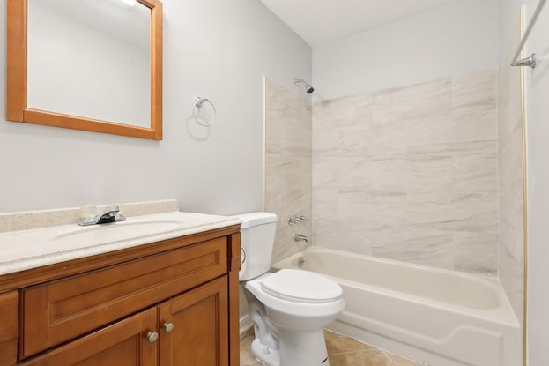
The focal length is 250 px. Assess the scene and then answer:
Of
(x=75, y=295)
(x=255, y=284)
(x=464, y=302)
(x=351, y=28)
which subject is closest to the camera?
(x=75, y=295)

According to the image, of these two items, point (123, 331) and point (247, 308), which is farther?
point (247, 308)

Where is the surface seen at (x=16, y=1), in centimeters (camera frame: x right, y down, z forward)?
(-91, -64, 89)

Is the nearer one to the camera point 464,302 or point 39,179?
point 39,179

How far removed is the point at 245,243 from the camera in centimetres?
153

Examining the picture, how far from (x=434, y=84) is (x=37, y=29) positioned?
2.47 meters

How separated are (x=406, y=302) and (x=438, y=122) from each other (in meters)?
1.41

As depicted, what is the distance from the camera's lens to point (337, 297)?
1.31 meters

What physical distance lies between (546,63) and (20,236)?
6.18ft

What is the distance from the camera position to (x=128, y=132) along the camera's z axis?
119 centimetres

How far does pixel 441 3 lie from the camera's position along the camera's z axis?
1999mm

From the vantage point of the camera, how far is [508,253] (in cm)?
152

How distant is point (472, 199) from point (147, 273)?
2.22 meters

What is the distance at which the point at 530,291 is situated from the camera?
1.11m

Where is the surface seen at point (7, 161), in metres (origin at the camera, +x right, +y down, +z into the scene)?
(-0.93, -0.07, 0.89)

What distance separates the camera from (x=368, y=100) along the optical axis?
2346 mm

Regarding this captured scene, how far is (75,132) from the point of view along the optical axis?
1.04 meters

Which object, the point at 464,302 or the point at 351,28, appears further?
the point at 351,28

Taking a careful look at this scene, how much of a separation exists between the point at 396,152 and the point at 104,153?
2.13 metres

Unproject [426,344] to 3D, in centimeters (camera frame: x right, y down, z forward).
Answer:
(90, 96, 152)

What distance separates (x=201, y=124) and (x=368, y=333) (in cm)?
175

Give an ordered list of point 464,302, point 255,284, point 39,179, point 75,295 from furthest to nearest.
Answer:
1. point 464,302
2. point 255,284
3. point 39,179
4. point 75,295

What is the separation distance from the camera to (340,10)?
2.08m
